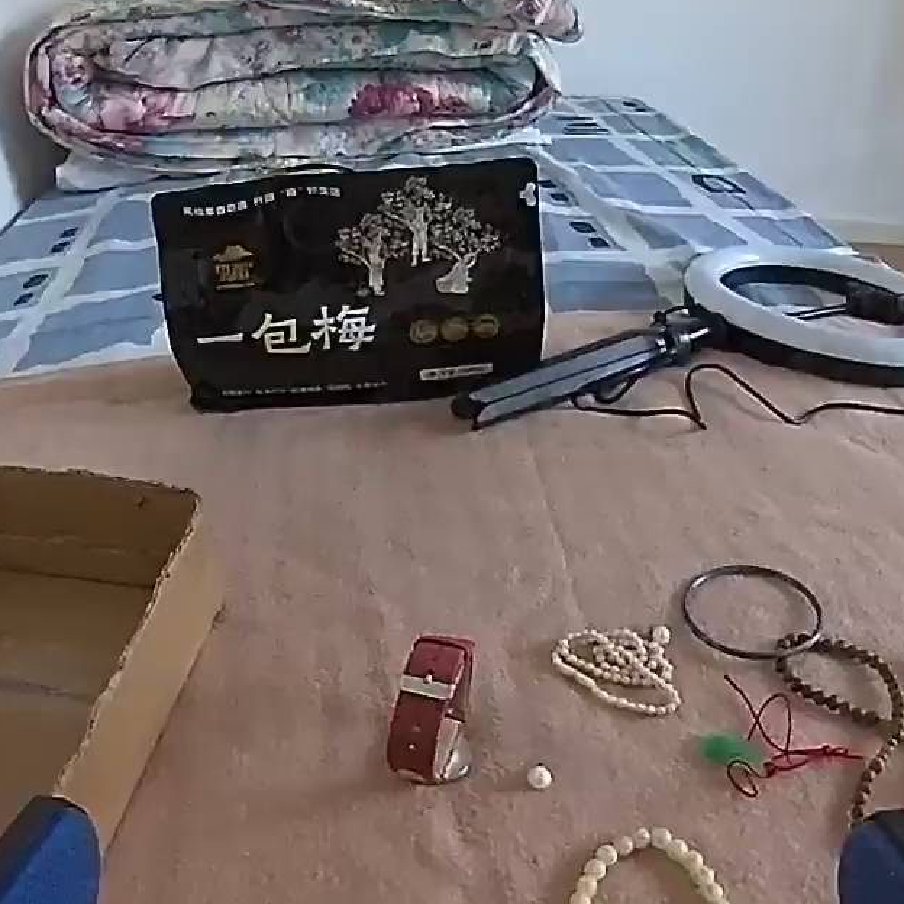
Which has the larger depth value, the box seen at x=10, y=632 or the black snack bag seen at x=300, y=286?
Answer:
the black snack bag
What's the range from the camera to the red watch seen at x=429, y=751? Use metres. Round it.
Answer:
0.31 m
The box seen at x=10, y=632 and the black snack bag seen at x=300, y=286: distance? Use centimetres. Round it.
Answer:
27 cm
